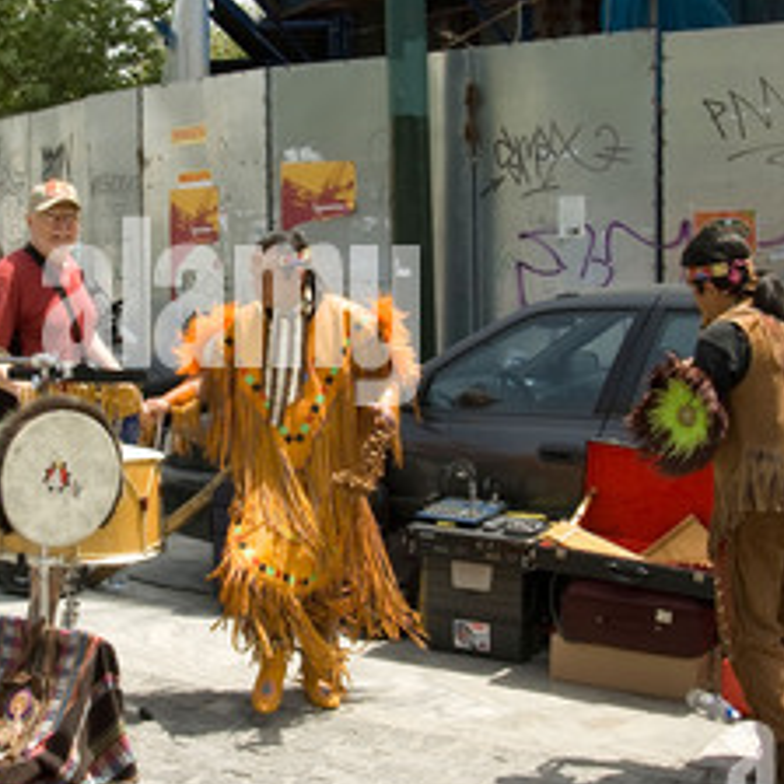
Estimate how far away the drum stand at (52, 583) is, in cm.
563.7
